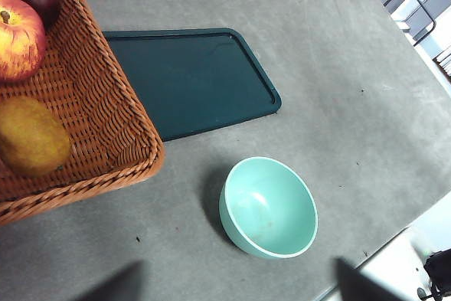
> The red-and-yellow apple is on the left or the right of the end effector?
left
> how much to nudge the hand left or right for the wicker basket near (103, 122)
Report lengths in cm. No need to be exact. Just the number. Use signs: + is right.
-14
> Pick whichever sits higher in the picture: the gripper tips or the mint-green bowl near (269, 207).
the mint-green bowl near (269, 207)
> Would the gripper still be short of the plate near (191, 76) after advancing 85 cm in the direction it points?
no
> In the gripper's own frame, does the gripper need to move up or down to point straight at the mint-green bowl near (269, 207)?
down
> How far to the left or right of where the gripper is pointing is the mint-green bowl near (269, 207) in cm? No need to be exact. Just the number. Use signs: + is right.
4
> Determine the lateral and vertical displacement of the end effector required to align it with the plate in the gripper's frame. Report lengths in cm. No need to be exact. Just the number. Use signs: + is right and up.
-7, 4
